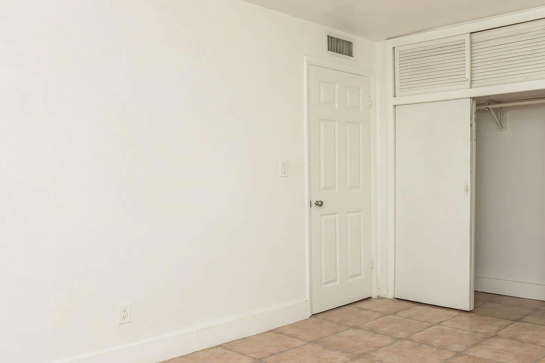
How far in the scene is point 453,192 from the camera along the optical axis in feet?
15.1

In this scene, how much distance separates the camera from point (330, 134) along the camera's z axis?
4.77m

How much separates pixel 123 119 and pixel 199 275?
1.21 metres

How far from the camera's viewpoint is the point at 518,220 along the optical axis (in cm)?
500

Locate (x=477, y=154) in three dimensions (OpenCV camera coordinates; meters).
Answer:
(2.23, -0.30, 5.31)

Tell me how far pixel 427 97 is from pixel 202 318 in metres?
2.84

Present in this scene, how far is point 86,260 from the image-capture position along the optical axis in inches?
132

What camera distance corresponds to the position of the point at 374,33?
16.1 ft

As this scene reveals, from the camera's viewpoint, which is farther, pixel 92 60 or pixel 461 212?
pixel 461 212

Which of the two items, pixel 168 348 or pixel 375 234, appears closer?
pixel 168 348

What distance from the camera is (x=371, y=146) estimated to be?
5127 millimetres

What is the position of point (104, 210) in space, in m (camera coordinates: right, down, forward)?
(-1.03, 0.19, 3.42)

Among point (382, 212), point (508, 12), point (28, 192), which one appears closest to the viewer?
point (28, 192)

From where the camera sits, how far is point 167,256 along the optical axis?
12.1ft

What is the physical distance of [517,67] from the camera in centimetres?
415

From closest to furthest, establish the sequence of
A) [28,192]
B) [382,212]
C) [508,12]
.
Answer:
[28,192], [508,12], [382,212]

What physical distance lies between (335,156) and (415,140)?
0.82 meters

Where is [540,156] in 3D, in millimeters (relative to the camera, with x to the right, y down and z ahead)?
(2679, -260, 4796)

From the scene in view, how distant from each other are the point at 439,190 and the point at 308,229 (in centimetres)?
132

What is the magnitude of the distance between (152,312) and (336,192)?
6.60 ft

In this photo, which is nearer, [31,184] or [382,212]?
[31,184]

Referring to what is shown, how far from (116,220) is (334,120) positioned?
2223 mm

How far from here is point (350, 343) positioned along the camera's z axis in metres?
3.78
